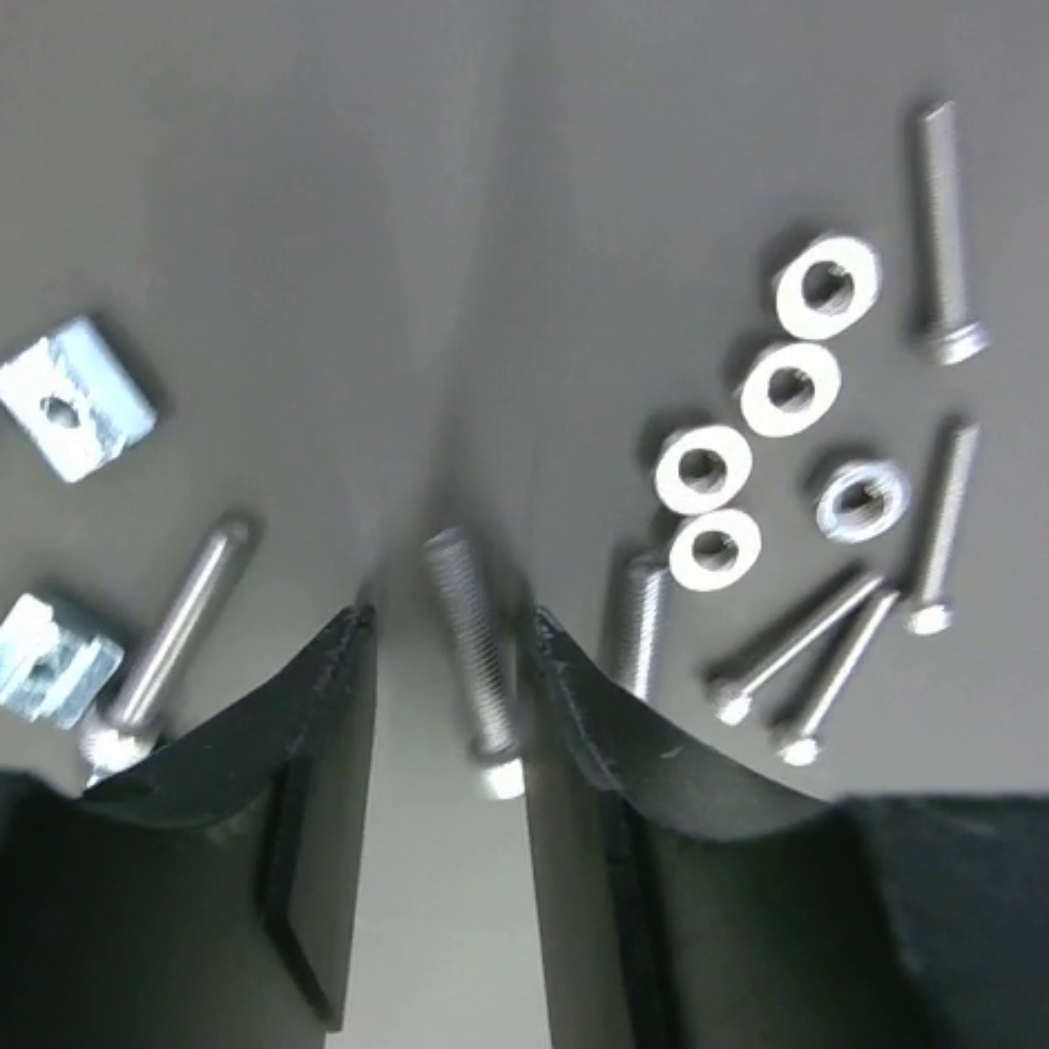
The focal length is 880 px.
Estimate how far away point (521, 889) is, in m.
0.176
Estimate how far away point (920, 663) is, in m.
0.154
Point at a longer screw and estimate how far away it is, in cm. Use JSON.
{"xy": [954, 335], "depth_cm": 12.7}
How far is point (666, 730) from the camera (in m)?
0.091
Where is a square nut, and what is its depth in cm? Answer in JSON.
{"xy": [65, 389], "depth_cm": 12.8}
